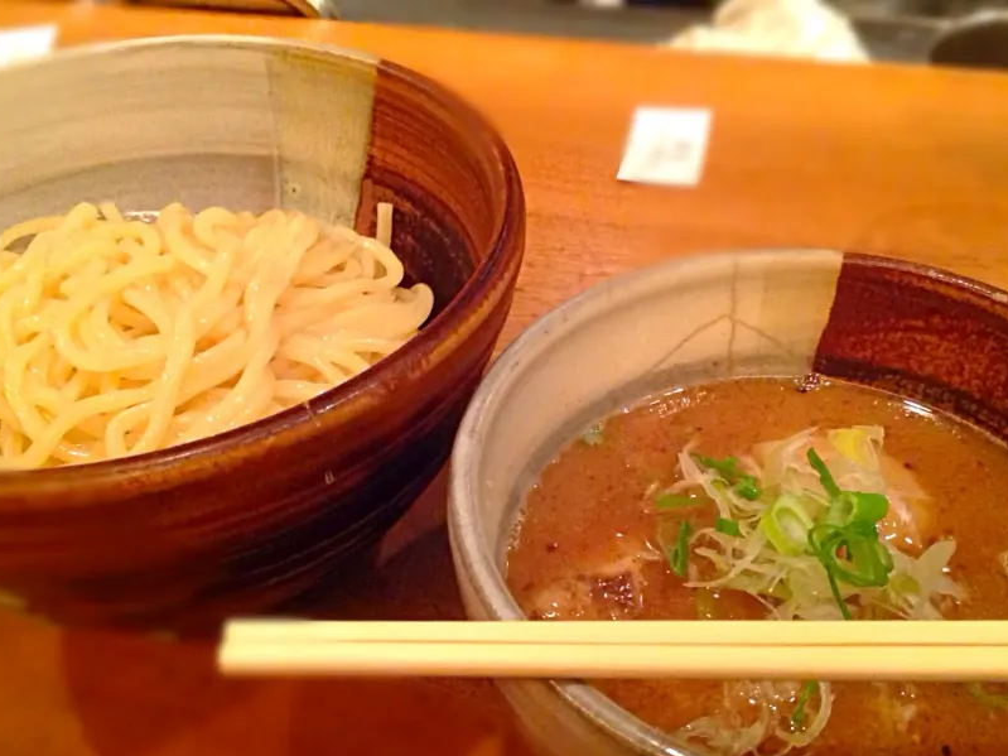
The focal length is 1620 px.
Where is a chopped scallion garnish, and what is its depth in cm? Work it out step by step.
Location: (849, 537)
Opposite edges: (811, 447), (848, 617)
Span in the image = sqrt((848 - 811)^2 + (617 - 447)^2) = 174 px
Actual span: about 3.5 cm
Depth = focal length * actual span / span in the image = 1620 * 3.5 / 174 = 32.6 cm
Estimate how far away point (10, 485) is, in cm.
29.2
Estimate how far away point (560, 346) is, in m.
0.349
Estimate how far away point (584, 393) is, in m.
0.365
